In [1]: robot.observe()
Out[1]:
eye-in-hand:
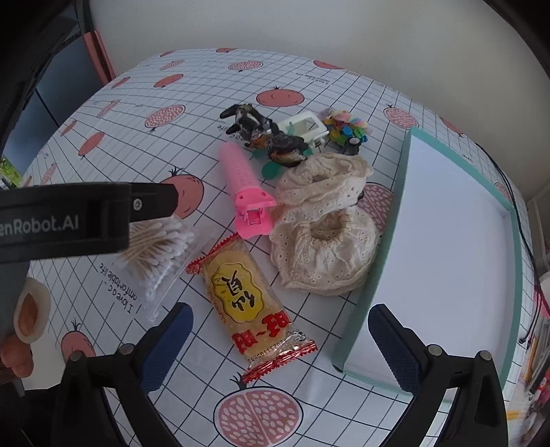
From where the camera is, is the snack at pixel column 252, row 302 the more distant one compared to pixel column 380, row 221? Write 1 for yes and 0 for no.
0
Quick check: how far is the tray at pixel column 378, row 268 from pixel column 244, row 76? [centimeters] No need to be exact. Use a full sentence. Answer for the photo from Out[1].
distance from the tray at pixel column 378, row 268 to pixel column 244, row 76 is roughly 39cm
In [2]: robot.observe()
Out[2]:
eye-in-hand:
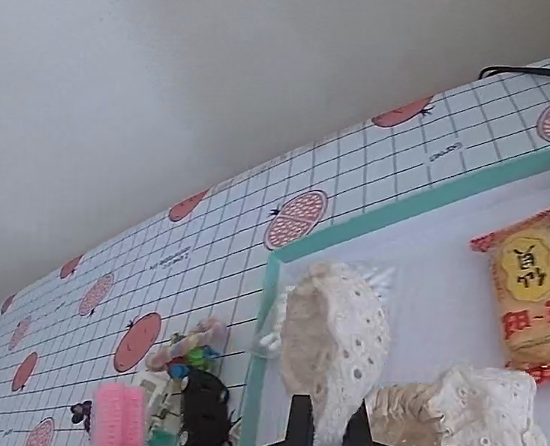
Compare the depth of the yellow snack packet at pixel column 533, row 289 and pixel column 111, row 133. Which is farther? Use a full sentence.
Between pixel column 111, row 133 and the yellow snack packet at pixel column 533, row 289, the one that lies farther from the camera is pixel column 111, row 133.
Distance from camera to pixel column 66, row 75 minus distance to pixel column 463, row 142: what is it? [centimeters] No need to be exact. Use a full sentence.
From the viewpoint, pixel column 66, row 75 is farther than pixel column 463, row 142 by approximately 23cm.
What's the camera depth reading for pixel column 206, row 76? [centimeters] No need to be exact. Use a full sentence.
The image puts pixel column 206, row 76 at a depth of 56cm.
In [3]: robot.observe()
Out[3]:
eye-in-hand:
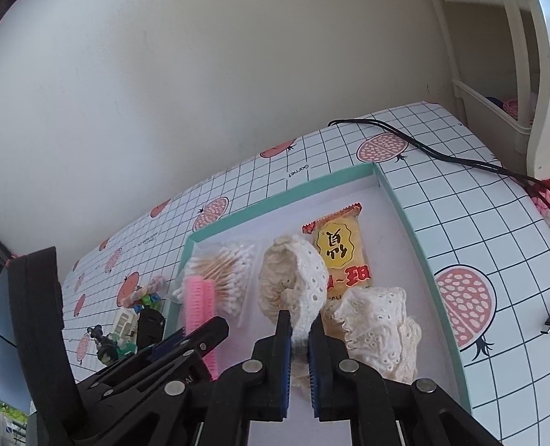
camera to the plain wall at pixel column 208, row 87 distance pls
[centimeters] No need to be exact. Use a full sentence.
The depth of the plain wall at pixel column 208, row 87 is 42cm.
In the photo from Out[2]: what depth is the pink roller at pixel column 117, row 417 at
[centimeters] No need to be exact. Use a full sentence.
From the lens, the pink roller at pixel column 117, row 417 is about 19cm away.
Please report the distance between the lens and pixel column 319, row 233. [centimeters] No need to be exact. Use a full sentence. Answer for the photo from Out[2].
The distance between the lens and pixel column 319, row 233 is 33cm.
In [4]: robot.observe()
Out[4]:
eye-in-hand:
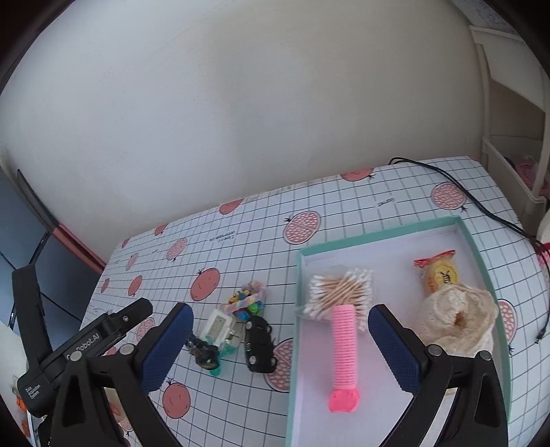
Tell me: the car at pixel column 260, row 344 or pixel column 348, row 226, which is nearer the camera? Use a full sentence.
From the camera's viewpoint, the closer of the car at pixel column 260, row 344 and pixel column 348, row 226 is the car at pixel column 260, row 344.
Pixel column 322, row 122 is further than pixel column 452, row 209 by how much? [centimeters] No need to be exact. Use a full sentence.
The distance from the camera to pixel column 322, row 122 exceeds that to pixel column 452, row 209 by 15cm.
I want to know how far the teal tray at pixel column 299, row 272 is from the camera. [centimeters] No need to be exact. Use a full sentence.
Along the camera's viewing axis, the teal tray at pixel column 299, row 272 is 27cm out.
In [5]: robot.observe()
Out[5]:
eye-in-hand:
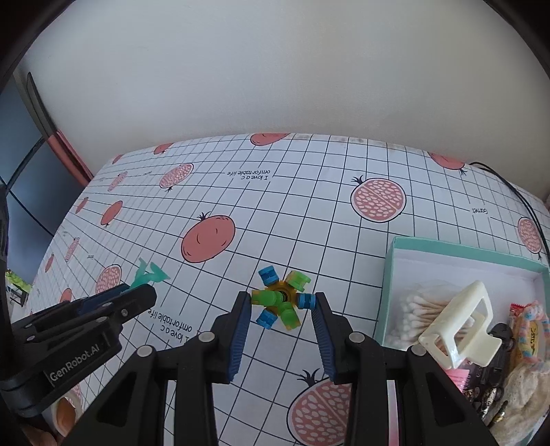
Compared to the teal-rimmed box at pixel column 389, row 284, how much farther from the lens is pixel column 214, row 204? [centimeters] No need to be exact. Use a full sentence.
Behind the teal-rimmed box at pixel column 389, row 284, at a greater camera distance, sits pixel column 214, row 204, by 13cm.
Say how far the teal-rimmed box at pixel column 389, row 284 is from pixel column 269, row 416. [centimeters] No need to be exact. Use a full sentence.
Taking depth into account, the teal-rimmed box at pixel column 389, row 284 and pixel column 269, row 416 are 14cm apart.
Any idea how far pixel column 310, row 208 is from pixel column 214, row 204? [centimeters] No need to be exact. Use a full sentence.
The 3D distance between pixel column 310, row 208 and pixel column 214, row 204 comes to 12cm.
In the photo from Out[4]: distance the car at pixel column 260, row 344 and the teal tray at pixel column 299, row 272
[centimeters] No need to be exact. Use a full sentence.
The estimated distance from the teal tray at pixel column 299, row 272 to the car at pixel column 260, row 344 is 10cm.
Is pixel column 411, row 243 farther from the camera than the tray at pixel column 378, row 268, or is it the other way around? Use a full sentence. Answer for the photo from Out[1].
Comparing pixel column 411, row 243 with the tray at pixel column 378, row 268, the object at greater depth is pixel column 411, row 243.
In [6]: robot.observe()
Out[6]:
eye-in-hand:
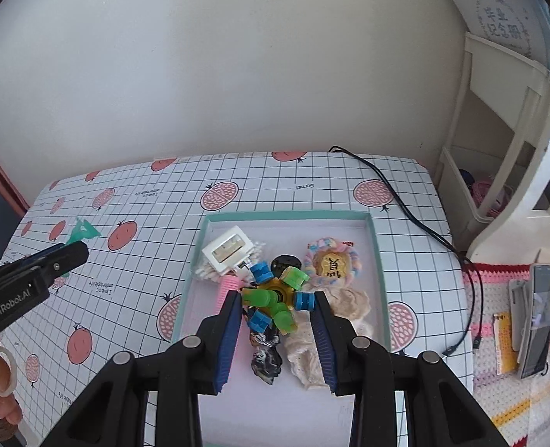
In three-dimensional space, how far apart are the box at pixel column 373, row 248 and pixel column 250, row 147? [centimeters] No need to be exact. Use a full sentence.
The direct distance between the box at pixel column 373, row 248 and pixel column 250, row 147 works out to 38cm.
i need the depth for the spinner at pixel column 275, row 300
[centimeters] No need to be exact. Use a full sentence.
The spinner at pixel column 275, row 300 appears at a camera distance of 13cm.
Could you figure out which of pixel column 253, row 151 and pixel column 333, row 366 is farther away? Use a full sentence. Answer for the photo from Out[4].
Comparing pixel column 333, row 366 and pixel column 253, row 151, the more distant object is pixel column 253, row 151.
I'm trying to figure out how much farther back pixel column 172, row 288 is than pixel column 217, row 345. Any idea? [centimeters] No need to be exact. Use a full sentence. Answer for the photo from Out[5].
Pixel column 172, row 288 sits deeper in the scene than pixel column 217, row 345, by 14cm.
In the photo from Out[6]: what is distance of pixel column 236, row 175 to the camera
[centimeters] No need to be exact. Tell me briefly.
Pixel column 236, row 175 lies at roughly 43cm from the camera.
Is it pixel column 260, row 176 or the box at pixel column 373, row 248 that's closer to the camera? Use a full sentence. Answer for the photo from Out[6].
Of pixel column 260, row 176 and the box at pixel column 373, row 248, nearest the camera position is the box at pixel column 373, row 248.
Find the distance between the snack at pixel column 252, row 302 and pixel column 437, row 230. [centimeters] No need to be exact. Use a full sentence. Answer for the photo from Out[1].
The actual distance between the snack at pixel column 252, row 302 and pixel column 437, row 230 is close to 20cm.
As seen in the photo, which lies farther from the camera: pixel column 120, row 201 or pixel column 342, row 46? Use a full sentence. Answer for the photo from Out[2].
When pixel column 120, row 201 and pixel column 342, row 46 are compared by camera distance, the farther is pixel column 120, row 201.
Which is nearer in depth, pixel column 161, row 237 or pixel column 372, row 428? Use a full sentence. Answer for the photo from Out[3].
Of pixel column 161, row 237 and pixel column 372, row 428, the camera is closer to pixel column 372, row 428.
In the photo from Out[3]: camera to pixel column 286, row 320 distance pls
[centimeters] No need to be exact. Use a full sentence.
The distance between the lens and pixel column 286, row 320 is 11cm.
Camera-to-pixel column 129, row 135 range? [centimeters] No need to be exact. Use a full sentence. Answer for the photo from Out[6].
Pixel column 129, row 135 has a depth from the camera of 55cm.
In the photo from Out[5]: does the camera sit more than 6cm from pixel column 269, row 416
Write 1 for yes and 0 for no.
1
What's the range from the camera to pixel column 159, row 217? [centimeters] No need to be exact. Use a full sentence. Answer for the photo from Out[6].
From the look of it, pixel column 159, row 217 is 39cm from the camera.
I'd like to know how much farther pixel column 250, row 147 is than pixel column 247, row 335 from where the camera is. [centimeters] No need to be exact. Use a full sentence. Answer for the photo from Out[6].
The range offset of pixel column 250, row 147 beyond pixel column 247, row 335 is 30cm.
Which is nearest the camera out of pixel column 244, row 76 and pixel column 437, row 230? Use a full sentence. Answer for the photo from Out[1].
Of the two, pixel column 244, row 76 and pixel column 437, row 230, the one nearest the camera is pixel column 437, row 230.
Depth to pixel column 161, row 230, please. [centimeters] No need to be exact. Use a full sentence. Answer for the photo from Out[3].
The distance from the camera to pixel column 161, row 230 is 44cm.
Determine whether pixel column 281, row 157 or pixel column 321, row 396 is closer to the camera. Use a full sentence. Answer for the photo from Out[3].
For pixel column 281, row 157 versus pixel column 321, row 396, closer to the camera is pixel column 321, row 396.
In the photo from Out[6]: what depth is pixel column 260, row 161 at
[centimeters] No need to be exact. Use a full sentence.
The z-distance from the camera to pixel column 260, row 161 is 45cm.
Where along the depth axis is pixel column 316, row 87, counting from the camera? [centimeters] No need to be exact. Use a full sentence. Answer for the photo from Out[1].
From the look of it, pixel column 316, row 87 is 28cm from the camera.
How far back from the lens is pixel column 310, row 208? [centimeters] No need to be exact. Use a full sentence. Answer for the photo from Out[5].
The distance from the camera to pixel column 310, row 208 comes out to 23cm.
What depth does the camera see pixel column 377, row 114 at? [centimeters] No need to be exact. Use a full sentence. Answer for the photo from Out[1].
The distance from the camera to pixel column 377, row 114 is 26cm.
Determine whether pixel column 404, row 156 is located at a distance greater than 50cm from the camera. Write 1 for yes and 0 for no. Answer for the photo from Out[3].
0
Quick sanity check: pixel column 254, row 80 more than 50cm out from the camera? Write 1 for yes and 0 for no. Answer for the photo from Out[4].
0
